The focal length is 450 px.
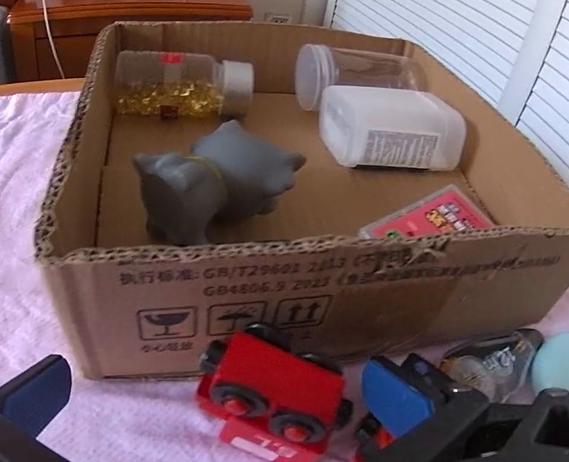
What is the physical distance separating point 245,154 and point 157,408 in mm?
119

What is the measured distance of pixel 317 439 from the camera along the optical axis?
13.6 centimetres

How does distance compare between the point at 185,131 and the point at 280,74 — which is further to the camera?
the point at 280,74

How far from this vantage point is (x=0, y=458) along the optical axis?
0.190 feet

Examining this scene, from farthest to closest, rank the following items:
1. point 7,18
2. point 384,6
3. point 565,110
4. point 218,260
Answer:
point 384,6 → point 7,18 → point 565,110 → point 218,260

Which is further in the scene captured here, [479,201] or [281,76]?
[281,76]

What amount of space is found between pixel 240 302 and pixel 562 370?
0.180m

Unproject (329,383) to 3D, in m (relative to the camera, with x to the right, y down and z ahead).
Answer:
(0.016, 0.051, 0.144)

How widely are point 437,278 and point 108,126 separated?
0.222 metres

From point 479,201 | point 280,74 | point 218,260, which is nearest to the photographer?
point 218,260

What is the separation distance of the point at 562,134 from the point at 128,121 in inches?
21.79

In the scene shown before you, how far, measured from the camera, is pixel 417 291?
17.1 centimetres

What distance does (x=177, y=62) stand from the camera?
0.909ft

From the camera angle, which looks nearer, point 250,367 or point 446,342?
point 250,367

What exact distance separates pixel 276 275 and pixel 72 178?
85 mm

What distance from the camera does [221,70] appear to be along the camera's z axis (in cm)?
29.1

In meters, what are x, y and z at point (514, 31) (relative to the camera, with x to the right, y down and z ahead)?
(0.385, -0.322, 0.609)

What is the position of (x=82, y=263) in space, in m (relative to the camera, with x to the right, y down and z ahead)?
(-0.057, 0.009, 0.119)

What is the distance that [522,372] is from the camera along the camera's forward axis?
0.689 ft

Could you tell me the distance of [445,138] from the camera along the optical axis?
277mm

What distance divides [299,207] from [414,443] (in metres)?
0.187

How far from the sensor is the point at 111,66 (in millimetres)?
270

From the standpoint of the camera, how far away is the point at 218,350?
0.144 metres
